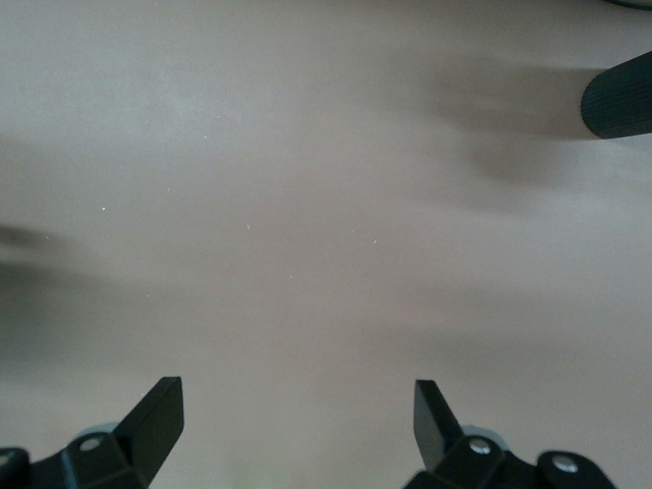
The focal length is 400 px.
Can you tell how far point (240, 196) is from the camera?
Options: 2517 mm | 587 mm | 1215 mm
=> 587 mm
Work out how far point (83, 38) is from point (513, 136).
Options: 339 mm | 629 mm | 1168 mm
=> 629 mm
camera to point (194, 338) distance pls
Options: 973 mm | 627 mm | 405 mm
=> 627 mm
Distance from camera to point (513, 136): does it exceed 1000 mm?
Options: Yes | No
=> No
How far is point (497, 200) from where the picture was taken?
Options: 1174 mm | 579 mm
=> 579 mm
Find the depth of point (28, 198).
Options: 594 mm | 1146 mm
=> 594 mm
